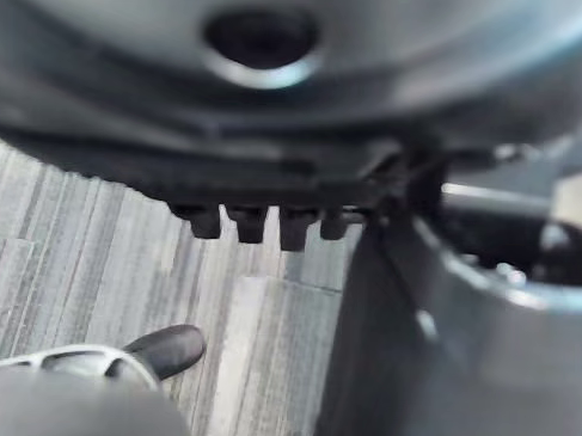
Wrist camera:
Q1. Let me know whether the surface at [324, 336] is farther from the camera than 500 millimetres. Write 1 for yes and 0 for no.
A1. 1

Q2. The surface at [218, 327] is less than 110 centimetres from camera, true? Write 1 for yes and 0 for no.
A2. 1

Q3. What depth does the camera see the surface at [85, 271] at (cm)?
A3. 54.0

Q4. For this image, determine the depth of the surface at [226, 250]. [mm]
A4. 593

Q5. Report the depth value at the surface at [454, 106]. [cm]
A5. 4.4

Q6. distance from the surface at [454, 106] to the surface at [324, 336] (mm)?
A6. 606

